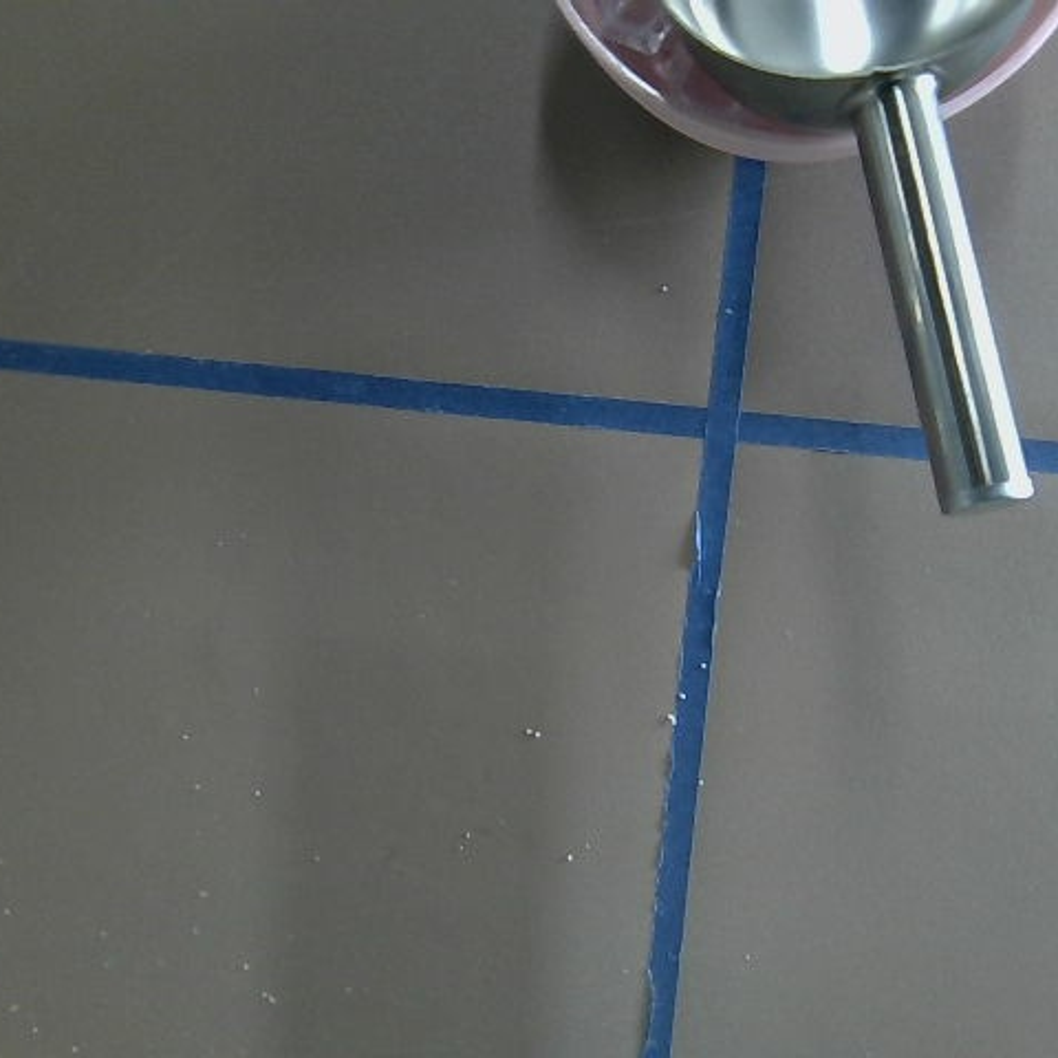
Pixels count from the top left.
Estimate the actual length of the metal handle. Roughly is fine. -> Best guess, 4 inches.
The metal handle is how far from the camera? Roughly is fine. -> The metal handle sits about 8 inches away.
